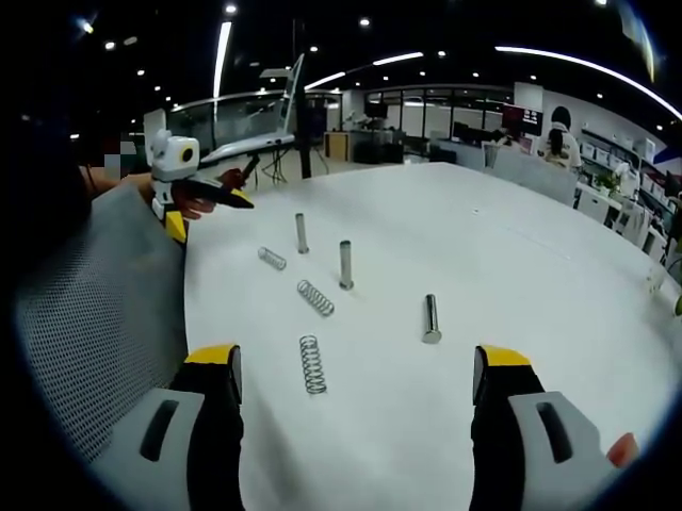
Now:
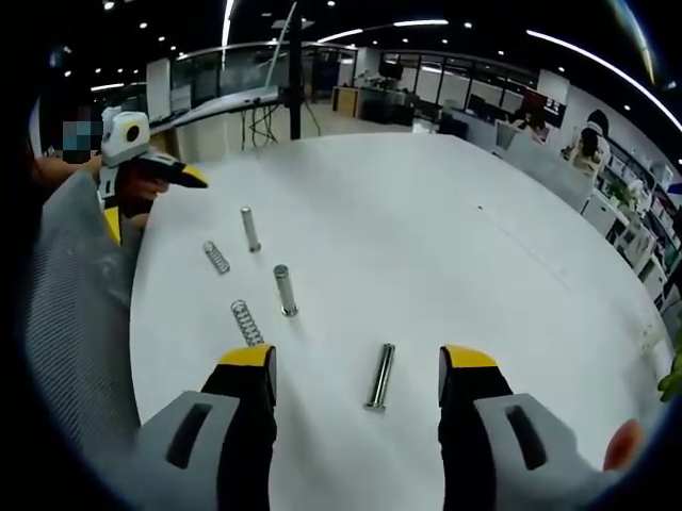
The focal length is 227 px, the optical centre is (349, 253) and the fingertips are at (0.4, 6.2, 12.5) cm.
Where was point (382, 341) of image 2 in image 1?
[424, 295]
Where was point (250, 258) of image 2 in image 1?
[302, 258]
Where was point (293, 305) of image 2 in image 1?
[350, 279]
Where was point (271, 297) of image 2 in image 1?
[328, 279]
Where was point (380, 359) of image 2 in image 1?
[427, 304]
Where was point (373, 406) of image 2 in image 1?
[431, 332]
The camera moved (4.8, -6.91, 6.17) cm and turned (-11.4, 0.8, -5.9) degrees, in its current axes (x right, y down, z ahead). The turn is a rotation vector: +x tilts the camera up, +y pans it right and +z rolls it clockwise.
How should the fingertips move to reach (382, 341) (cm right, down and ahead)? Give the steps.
In image 1: (424, 295)
Lens distortion: small
Corrected for the turn = (424, 295) rotated by (11.4, -0.8, 5.9) degrees = (417, 256)
Parallax in y = 256 - 341 = -85 px
Pixels from centre = 256 - 253 = 3 px
Depth = (focal length × move down - pixels from centre × move ahead) / parallax = (227 × (-6.91) - 3 × 6.17) / (-85) = (-1568.57 - 18.51) / (-85) = -1587.08 / (-85) = 18.7 cm
Right of the camera ≈ 2.9 cm
Down from the camera ≈ 7.7 cm
From the fingertips = (right, down, depth) - fingertips = (2.9, 7.7, 18.7) - (0.4, 6.2, 12.5) = (2.5, 1.5, 6.2) cm
Between the fingers? no
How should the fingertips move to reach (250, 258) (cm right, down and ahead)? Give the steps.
In image 1: (302, 258)
Lens distortion: small
Corrected for the turn = (302, 258) rotated by (11.4, -0.8, 5.9) degrees = (300, 207)
Parallax in y = 207 - 258 = -51 px
Pixels from centre = 207 - 253 = -46 px
Depth = (focal length × move down - pixels from centre × move ahead) / parallax = (227 × (-6.91) - (-46) × 6.17) / (-51) = (-1568.57 - (-283.82)) / (-51) = -1284.75 / (-51) = 25.2 cm
Right of the camera ≈ -11.7 cm
Down from the camera ≈ 0.6 cm
From the fingertips = (right, down, depth) - fingertips = (-11.7, 0.6, 25.2) - (0.4, 6.2, 12.5) = (-12.1, -5.6, 12.7) cm
Between the fingers? no
